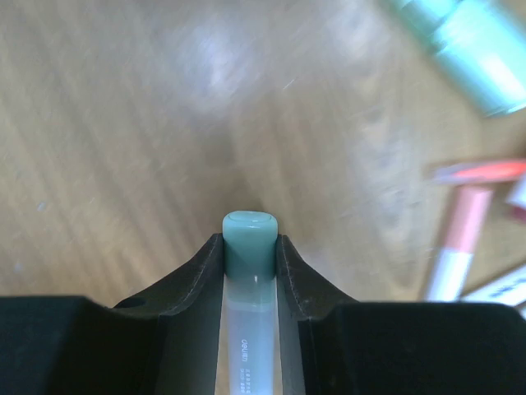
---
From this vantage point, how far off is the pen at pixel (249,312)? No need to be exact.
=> 14 centimetres
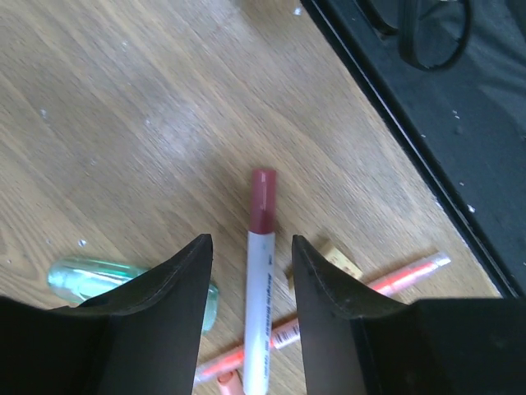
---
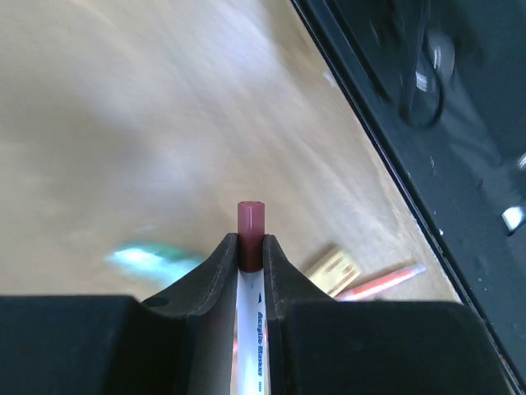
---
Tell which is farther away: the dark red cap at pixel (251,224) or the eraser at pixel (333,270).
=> the eraser
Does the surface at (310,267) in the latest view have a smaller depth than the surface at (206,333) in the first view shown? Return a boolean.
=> false
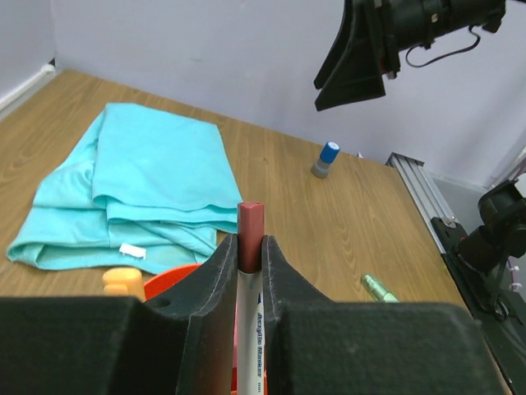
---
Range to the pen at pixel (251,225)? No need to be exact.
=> 14 centimetres
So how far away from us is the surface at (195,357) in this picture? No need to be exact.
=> 6 centimetres
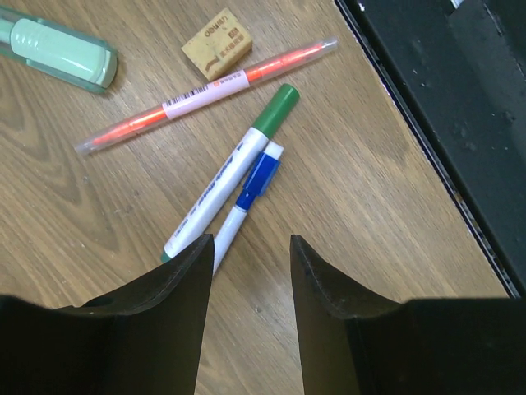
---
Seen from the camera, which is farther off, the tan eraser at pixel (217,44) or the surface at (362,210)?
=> the surface at (362,210)
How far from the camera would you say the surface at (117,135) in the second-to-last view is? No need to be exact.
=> 45 centimetres
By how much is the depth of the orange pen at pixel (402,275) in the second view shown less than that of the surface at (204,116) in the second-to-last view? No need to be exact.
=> 45 centimetres
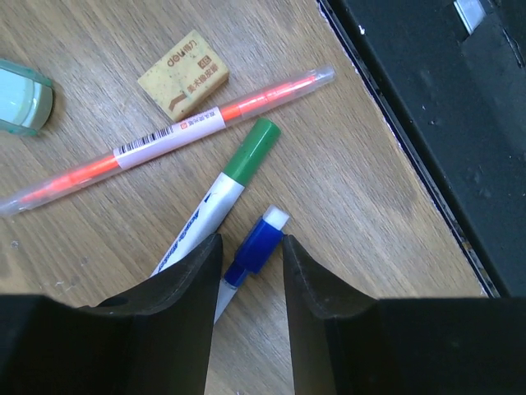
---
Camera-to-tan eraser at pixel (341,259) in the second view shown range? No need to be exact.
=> 16 centimetres
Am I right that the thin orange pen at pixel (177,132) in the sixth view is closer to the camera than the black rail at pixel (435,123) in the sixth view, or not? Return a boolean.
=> true
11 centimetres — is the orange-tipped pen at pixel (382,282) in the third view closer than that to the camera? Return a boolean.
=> false
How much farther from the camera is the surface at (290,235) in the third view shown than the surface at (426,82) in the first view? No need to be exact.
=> 8 centimetres
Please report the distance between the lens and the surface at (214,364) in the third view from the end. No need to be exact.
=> 8 centimetres
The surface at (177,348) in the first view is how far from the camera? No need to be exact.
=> 6 centimetres
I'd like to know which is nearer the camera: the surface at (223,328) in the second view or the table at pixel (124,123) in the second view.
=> the table at pixel (124,123) in the second view
